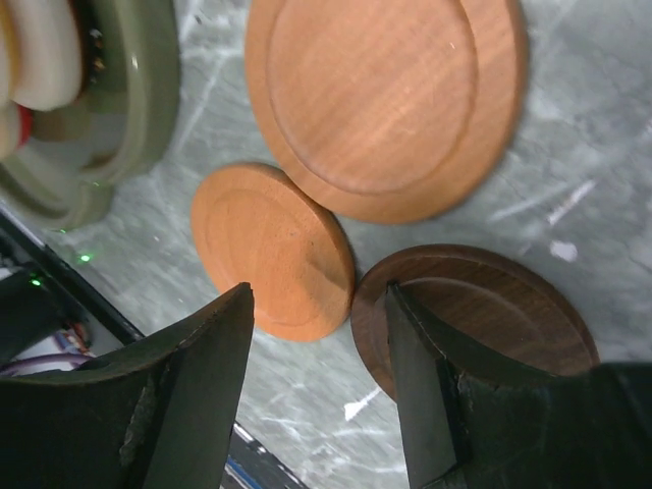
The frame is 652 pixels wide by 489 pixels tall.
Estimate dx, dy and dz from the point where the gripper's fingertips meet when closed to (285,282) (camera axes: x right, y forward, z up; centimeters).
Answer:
(-1.6, 3.3, 0.0)

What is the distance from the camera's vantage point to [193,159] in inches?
7.31

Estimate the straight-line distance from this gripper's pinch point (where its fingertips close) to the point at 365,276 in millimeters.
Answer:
19

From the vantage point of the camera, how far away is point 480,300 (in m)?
0.13

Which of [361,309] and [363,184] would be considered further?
[361,309]

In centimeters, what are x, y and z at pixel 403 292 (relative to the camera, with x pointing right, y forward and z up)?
(2.3, 13.2, -1.7)

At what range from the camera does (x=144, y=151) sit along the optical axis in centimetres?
18.3

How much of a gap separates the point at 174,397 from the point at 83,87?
0.16m

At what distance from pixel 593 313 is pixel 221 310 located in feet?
0.36

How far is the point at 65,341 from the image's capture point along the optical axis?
36.6cm

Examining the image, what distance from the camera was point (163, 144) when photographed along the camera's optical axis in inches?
7.34

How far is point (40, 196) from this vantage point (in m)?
0.28

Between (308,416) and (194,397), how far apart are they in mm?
167

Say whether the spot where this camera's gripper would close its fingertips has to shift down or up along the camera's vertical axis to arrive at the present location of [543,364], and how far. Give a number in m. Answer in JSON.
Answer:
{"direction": "down", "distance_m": 0.020}

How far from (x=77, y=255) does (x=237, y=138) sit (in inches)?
8.83

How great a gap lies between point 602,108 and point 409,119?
49 millimetres

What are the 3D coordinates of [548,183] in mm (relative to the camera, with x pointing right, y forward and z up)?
(60, 111, 16)

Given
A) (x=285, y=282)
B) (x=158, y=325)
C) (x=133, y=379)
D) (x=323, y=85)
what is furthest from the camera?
(x=158, y=325)

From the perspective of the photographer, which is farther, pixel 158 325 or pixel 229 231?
pixel 158 325

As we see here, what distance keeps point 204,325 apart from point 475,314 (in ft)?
0.28

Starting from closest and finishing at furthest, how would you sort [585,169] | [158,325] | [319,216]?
[585,169], [319,216], [158,325]

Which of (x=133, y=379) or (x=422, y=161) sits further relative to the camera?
(x=422, y=161)

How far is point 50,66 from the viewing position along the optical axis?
15.6 cm

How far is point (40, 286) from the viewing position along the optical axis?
33.1 cm

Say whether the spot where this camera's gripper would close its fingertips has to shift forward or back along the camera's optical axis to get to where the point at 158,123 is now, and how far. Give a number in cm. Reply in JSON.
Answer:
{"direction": "forward", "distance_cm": 2.4}

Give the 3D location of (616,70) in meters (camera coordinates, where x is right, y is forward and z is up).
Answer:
(0.066, 0.092, 0.040)

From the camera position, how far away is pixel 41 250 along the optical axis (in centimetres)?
34.5
